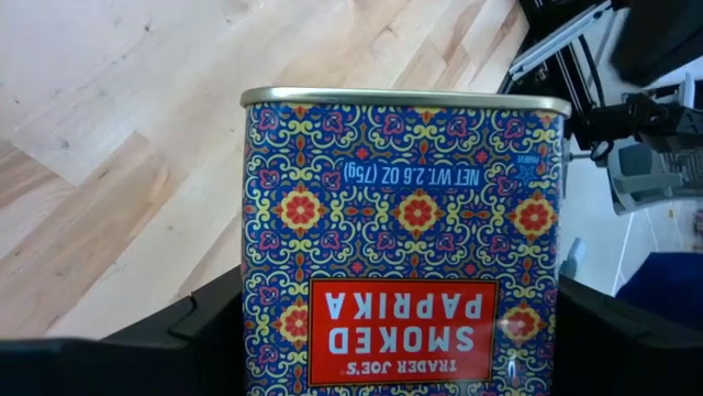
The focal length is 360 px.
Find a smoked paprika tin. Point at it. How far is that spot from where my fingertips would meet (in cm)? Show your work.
Where the fingertips would meet: at (387, 263), depth ≈ 11.0 cm
Smoked paprika tin: at (401, 238), depth ≈ 6.7 cm
Ahead = object depth - fingertip depth = 6.7 - 11.0 = -4.3 cm
Right of the fingertips ≈ -0.1 cm
Down from the fingertips ≈ -1.2 cm
Total distance = √(ahead² + right² + down²) = √((-4.3)² + (-0.1)² + (-1.2)²) = 4.5 cm
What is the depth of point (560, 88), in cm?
61.8
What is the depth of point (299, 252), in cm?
6.6
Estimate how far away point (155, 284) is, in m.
0.236
